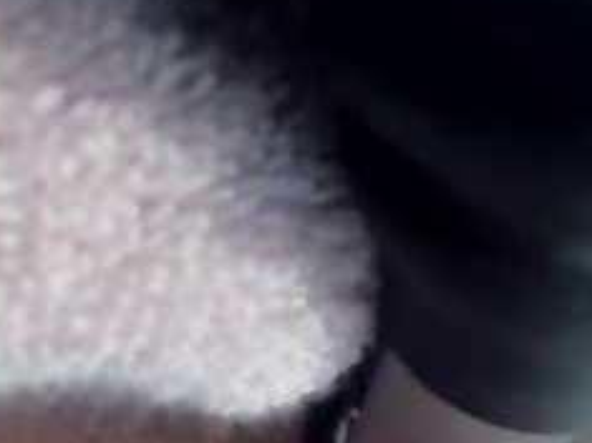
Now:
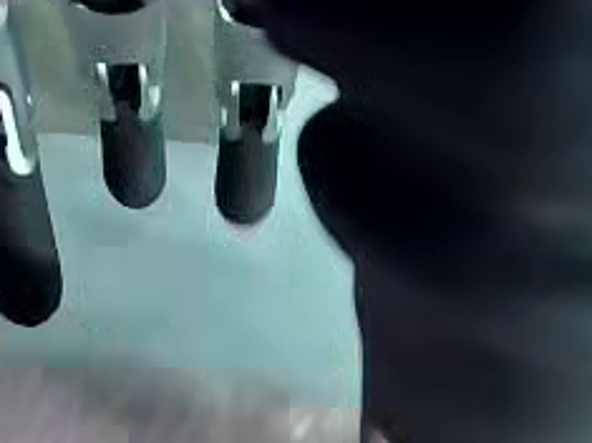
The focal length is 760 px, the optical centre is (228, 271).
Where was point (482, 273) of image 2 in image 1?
on the gripper
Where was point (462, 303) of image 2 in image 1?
on the gripper
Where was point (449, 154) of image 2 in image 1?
on the gripper
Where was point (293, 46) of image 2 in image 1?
on the gripper
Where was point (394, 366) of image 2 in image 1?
on the gripper
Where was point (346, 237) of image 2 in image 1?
on the gripper
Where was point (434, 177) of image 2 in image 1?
on the gripper
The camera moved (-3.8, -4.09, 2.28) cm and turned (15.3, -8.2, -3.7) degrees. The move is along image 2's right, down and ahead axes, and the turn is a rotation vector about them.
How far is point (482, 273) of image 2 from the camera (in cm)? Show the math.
In image 1: it moves with the camera, so can't triangulate
Depth ≈ 6.1 cm
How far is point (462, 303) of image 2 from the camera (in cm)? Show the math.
In image 1: it moves with the camera, so can't triangulate
Depth ≈ 6.3 cm
